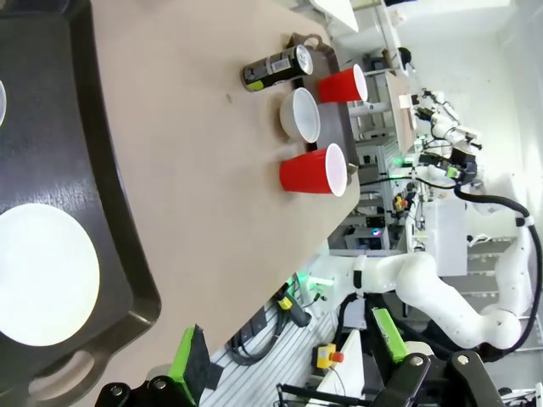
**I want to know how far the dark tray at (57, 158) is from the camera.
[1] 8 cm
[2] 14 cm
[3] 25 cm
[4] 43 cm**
3

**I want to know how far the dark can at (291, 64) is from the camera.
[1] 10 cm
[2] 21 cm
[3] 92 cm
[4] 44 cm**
4

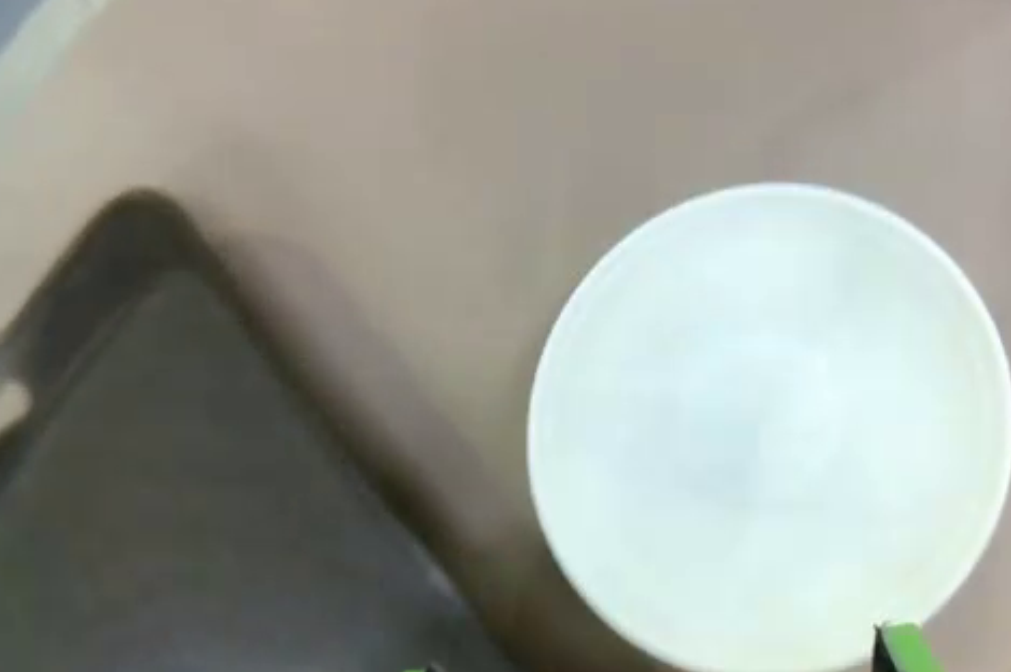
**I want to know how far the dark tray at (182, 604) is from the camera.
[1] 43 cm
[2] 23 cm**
2

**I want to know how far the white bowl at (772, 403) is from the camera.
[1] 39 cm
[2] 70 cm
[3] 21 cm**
3

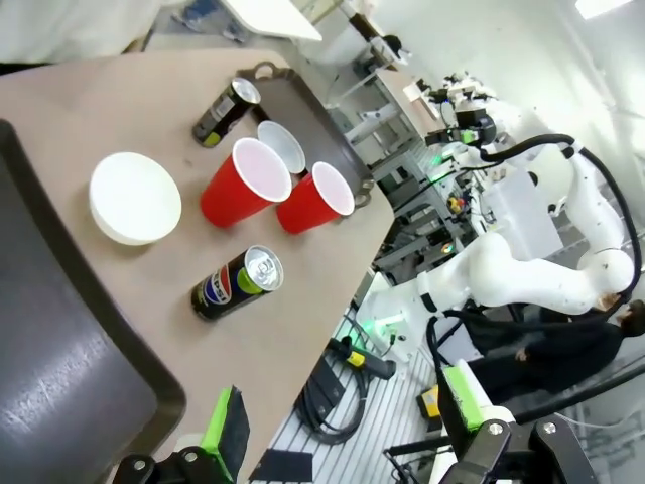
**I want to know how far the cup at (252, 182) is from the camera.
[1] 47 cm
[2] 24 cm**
1

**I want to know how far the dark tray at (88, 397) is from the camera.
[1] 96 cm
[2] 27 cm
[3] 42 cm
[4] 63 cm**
2

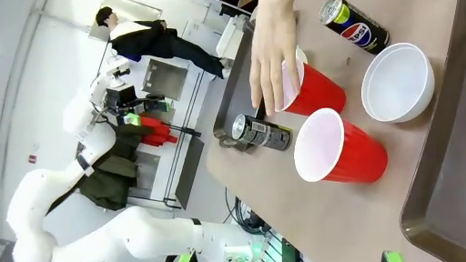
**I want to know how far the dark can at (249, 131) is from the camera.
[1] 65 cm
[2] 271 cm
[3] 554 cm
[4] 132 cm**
1

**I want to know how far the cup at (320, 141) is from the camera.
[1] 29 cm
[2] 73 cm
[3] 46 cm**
3

